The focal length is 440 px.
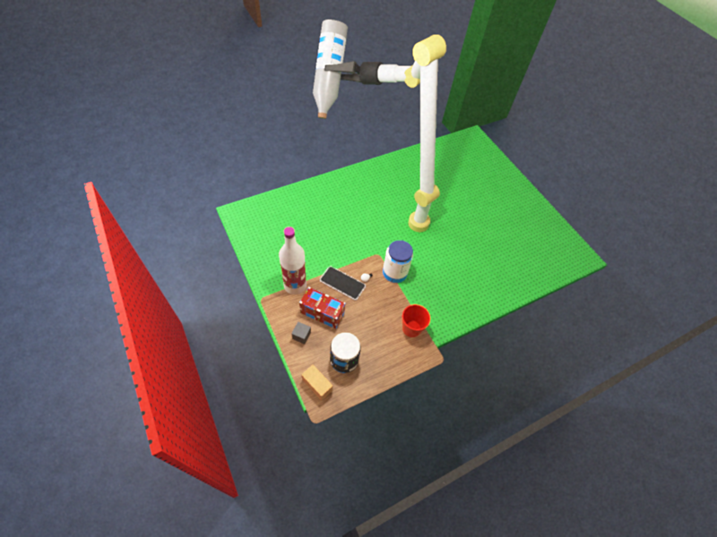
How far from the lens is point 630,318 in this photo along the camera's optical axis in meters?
2.35

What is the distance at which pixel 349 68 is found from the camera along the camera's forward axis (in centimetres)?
143.1

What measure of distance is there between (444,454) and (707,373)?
1437mm

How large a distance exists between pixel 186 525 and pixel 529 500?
4.572 feet

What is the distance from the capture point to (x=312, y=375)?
127.3cm

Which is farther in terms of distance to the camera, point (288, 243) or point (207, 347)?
point (207, 347)

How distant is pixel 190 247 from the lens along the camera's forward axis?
240.9 centimetres

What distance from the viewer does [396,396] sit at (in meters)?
2.04

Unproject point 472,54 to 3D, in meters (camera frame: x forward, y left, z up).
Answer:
(2.575, -0.671, 1.260)

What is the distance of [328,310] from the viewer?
1361mm

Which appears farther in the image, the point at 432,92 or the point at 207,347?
the point at 207,347

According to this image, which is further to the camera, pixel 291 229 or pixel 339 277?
pixel 339 277

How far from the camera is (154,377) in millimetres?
1147

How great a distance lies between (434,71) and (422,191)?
40.7 cm

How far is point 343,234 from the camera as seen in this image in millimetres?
1613

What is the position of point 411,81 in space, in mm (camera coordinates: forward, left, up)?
(1388, -169, 591)

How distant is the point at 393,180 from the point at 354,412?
1.04 meters

